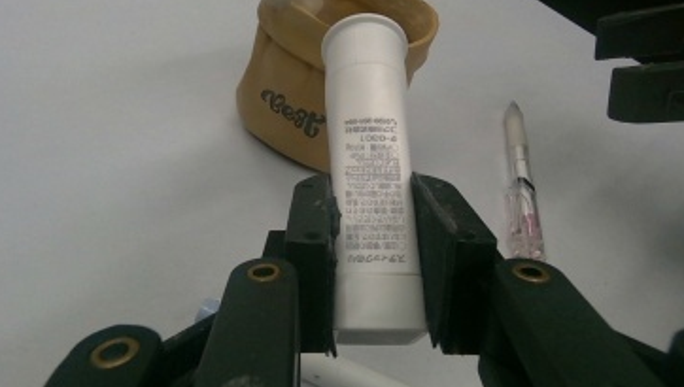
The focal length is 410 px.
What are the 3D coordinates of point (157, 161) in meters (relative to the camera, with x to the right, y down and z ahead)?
(-0.088, -0.015, 0.194)

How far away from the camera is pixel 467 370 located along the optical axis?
163 mm

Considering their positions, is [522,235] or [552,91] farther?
[552,91]

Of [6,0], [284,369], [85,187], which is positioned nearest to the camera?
[284,369]

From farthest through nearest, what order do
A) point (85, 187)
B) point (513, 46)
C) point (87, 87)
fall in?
1. point (513, 46)
2. point (87, 87)
3. point (85, 187)

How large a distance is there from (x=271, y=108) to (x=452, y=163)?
0.12m

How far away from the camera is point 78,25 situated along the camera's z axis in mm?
247

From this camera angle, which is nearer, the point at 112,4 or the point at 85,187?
the point at 85,187

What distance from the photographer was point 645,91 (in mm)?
168

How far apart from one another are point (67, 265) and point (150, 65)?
136 mm

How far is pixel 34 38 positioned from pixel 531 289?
0.929 ft

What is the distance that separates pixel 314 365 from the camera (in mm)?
140

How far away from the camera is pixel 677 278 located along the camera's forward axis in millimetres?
229

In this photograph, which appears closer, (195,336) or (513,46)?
(195,336)

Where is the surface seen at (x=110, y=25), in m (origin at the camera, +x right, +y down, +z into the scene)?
(-0.146, -0.106, 0.255)

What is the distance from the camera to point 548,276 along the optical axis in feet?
0.22

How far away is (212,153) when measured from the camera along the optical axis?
8.11 inches

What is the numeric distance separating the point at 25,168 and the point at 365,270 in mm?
169

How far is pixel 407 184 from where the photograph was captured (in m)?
0.09

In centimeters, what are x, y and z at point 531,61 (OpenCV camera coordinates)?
(16.8, -11.7, 37.1)

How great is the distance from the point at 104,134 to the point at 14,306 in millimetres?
91

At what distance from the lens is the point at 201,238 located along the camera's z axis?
6.78 inches

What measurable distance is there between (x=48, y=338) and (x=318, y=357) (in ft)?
0.30
